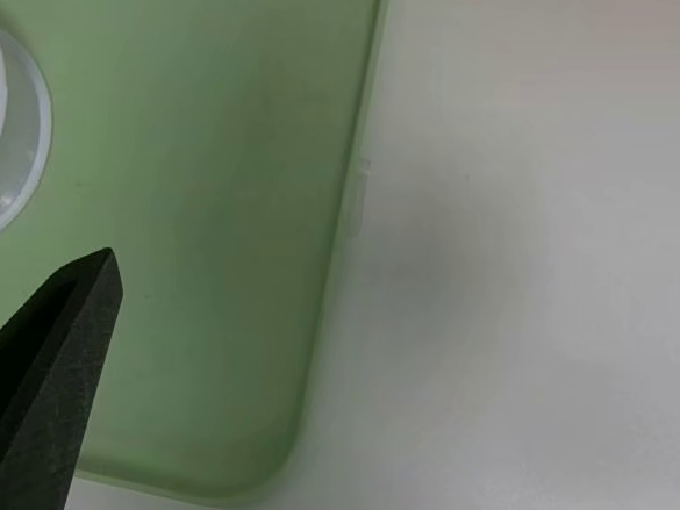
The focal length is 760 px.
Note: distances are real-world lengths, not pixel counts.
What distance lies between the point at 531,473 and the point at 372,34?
18.2 centimetres

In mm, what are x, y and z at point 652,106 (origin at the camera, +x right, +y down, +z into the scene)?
(120, -57, 293)

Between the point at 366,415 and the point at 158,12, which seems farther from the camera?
the point at 158,12

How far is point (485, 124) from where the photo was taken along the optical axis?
299 mm

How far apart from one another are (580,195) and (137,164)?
0.578ft

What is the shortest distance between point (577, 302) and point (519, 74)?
0.09m

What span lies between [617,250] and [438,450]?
101mm

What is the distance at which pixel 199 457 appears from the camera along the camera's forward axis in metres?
0.28

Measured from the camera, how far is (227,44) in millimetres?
317

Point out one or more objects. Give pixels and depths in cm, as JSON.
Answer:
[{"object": "green tray", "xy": [172, 59], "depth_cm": 31.9}]

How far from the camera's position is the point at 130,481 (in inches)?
11.26

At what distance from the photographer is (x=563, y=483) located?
269 millimetres

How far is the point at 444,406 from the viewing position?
27.9 cm

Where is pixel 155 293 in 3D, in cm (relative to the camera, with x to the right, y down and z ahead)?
(-7.3, 1.6, 30.0)

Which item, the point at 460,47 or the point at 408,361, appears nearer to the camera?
the point at 408,361

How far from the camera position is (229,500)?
0.28 meters

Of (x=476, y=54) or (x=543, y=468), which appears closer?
(x=543, y=468)

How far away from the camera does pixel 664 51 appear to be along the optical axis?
297mm
